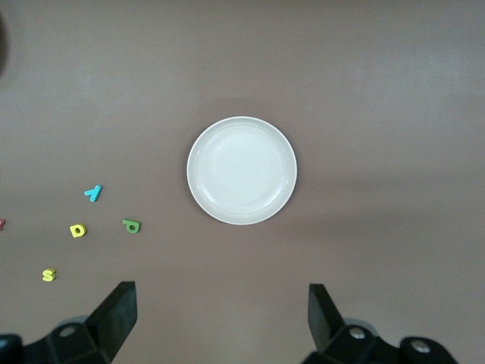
The beige plate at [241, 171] is located 39.4 cm from the end effector's fingertips.
